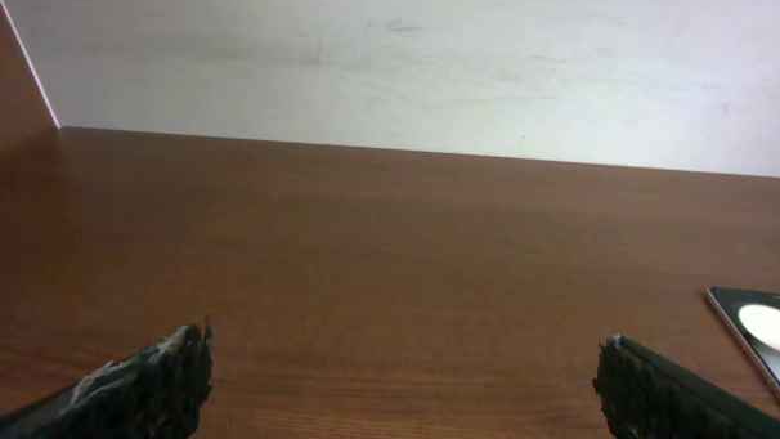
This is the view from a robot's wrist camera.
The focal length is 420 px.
Q: I need the approach-axis distance from the fingertips to the phone at (779, 335).
A: 7.2 inches
Q: hmm, the phone at (779, 335)... left of my hand or right?
A: right
